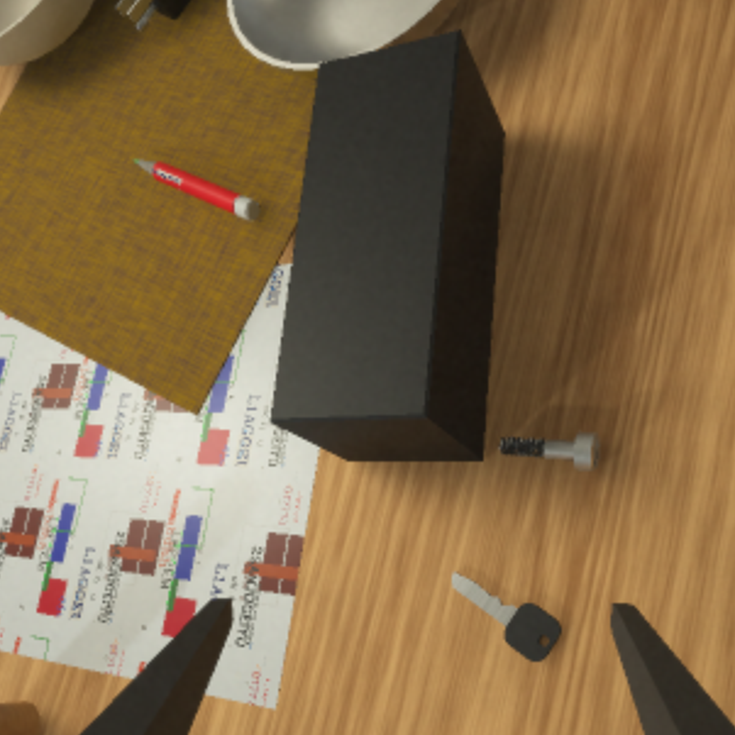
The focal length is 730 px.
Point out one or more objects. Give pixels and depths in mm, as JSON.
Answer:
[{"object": "block", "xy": [394, 260], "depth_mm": 274}, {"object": "key", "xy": [514, 619], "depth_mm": 269}, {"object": "pen", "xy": [203, 189], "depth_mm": 412}, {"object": "bolt", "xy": [557, 450], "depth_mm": 277}]

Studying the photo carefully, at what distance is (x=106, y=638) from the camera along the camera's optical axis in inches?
13.95

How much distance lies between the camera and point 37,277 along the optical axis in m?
0.47

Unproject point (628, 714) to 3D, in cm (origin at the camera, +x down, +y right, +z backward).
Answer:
(12.4, 9.3, -24.2)

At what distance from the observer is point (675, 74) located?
324 mm

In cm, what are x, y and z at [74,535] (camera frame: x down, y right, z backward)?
(8.9, -15.1, -38.5)

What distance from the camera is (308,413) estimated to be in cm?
26.7

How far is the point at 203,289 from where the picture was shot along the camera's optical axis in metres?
0.40

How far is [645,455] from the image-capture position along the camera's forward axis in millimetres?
272

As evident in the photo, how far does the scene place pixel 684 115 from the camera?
31.5cm

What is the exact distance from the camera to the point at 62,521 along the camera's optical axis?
393mm
